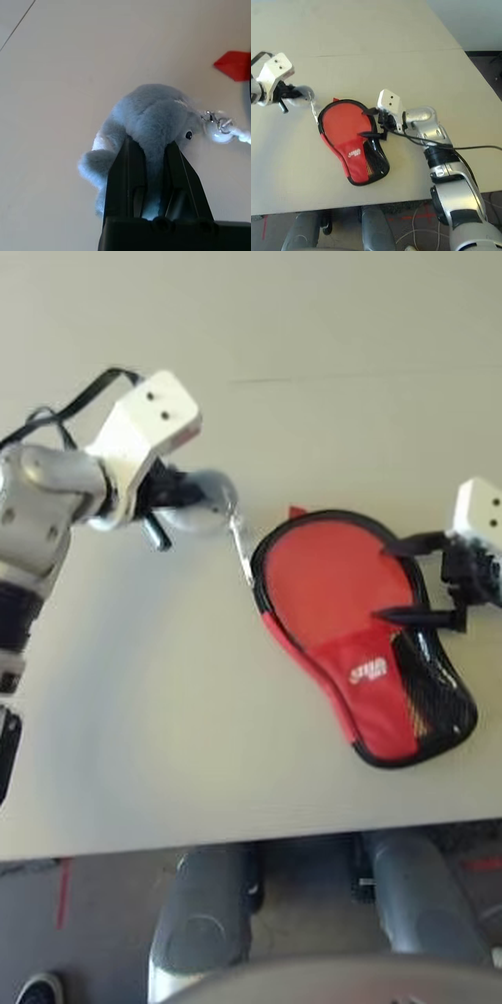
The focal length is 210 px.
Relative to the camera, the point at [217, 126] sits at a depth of 6 inches.
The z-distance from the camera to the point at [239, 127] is 6 inches.
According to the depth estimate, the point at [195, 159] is 7 inches from the camera.
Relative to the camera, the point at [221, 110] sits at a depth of 7 inches.
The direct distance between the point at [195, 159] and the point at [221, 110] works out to 2 inches.
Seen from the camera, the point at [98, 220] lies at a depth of 7 inches.
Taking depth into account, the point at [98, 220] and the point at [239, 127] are 6 inches apart.
